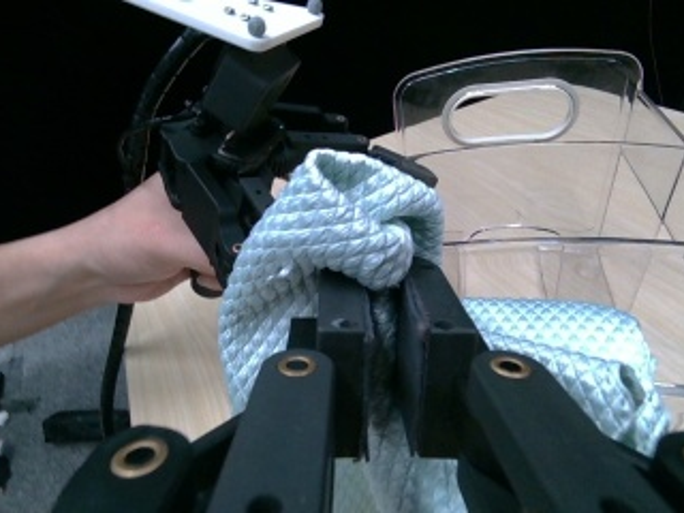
Please determine how far apart the point at (366, 306) and the point at (60, 411) are. Report lengths in centimeters. Reply in plain English.
About 124.2 centimeters.
Depth reading at the point at (353, 189)? Report lengths in centimeters. Reply in plain English.
9.5 centimeters or so.
how far away is the point at (189, 199) from the point at (353, 189)
Report lengths in centimeters. Reply in plain English.
Somewhere around 13.1 centimeters.
Figure out whether the point at (60, 411) or the point at (167, 321) is nearer the camera. Reply in plain English.
Closer: the point at (167, 321)
How far is the point at (167, 321) from the point at (665, 340)? Report lengths in centimeters. Reply in plain English.
roughly 34.2 centimeters
